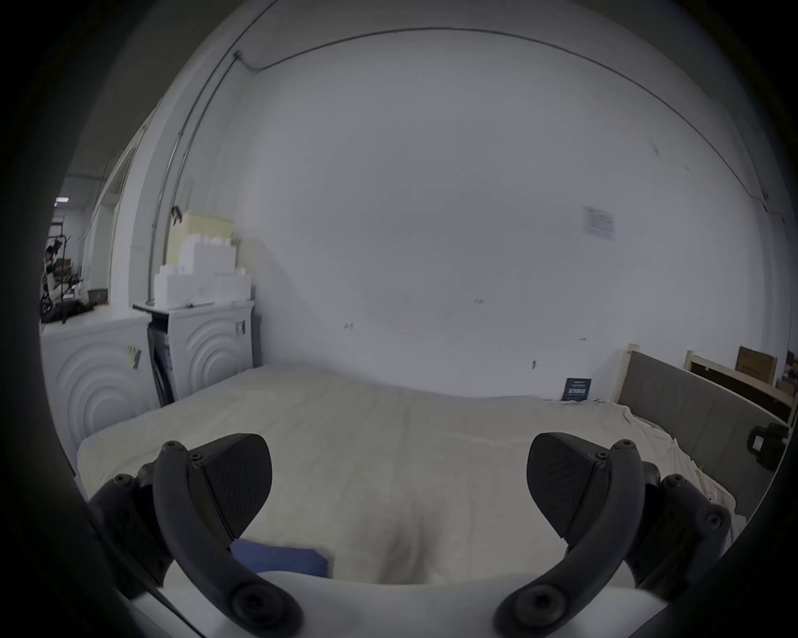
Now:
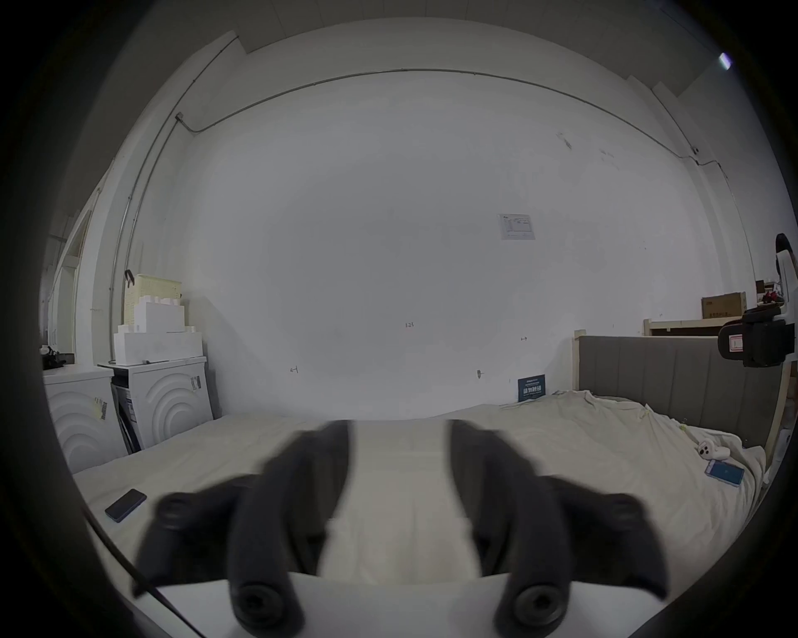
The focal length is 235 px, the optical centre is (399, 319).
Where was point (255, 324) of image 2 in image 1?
[313, 274]
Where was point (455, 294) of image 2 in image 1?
[529, 279]
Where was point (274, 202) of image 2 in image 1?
[346, 148]
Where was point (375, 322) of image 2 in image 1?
[443, 292]
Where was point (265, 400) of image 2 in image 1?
[312, 352]
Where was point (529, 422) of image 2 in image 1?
[574, 425]
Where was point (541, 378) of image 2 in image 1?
[588, 382]
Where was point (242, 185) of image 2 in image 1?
[308, 126]
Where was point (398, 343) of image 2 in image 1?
[463, 318]
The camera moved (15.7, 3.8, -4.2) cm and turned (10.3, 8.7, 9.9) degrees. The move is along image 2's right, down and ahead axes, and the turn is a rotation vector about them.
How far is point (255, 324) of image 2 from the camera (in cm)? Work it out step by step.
In image 1: (313, 274)
Lens distortion: too large to triangulate
Estimated depth ≈ 120.6 cm
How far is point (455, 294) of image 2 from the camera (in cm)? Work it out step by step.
In image 1: (529, 279)
Lens distortion: too large to triangulate
Estimated depth ≈ 117.8 cm
